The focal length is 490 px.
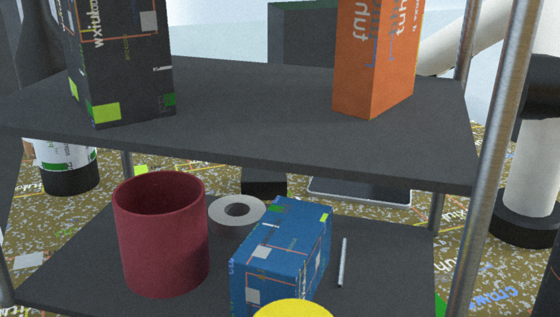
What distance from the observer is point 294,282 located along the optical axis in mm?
413

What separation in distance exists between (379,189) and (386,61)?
0.314m

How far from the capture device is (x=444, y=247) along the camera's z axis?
582 mm

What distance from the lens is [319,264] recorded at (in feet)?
1.628

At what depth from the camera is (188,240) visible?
0.471 m

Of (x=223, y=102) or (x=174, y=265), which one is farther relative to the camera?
(x=174, y=265)

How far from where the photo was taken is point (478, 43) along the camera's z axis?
65.5cm

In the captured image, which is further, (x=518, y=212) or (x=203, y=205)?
(x=518, y=212)

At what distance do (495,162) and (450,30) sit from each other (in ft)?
1.437

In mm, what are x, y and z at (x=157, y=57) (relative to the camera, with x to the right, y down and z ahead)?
(-97, -80, 386)

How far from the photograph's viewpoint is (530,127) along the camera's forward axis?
1.791 ft

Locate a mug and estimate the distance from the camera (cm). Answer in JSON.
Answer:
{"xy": [162, 240], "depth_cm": 45.7}

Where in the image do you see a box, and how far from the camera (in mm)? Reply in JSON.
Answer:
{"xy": [280, 255], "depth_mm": 436}

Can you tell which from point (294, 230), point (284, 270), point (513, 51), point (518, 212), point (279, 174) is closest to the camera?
point (513, 51)

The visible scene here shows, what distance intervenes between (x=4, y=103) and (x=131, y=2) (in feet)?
0.556

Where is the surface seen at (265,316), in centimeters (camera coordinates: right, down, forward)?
(-1.1, 11.3, 35.0)

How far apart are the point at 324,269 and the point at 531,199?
260mm

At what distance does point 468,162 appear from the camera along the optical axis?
342mm

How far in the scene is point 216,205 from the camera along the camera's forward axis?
1.997 ft
